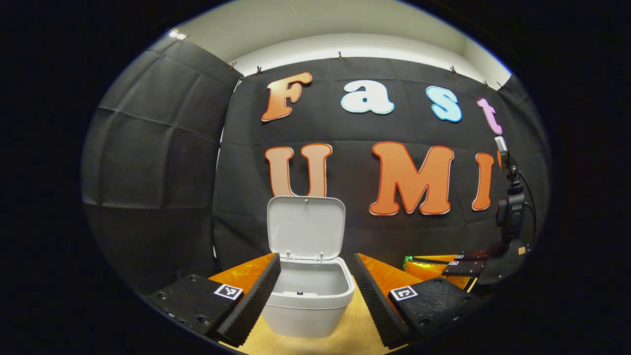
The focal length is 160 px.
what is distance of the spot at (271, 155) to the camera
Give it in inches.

30.2 in

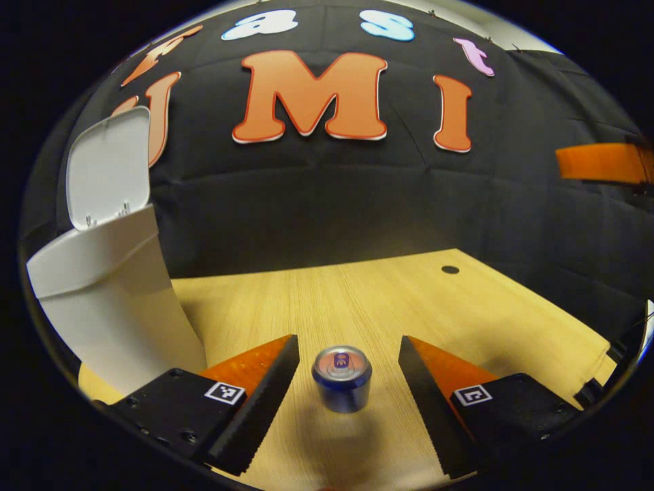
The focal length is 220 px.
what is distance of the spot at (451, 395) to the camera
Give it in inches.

2.4 in

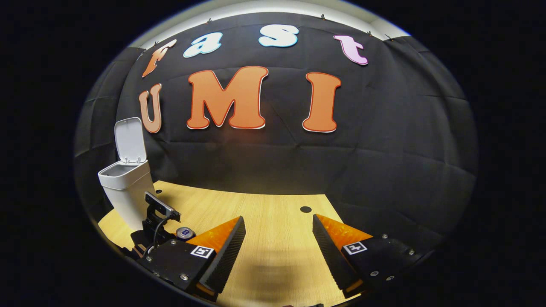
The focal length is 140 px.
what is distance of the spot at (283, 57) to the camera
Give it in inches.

16.8 in

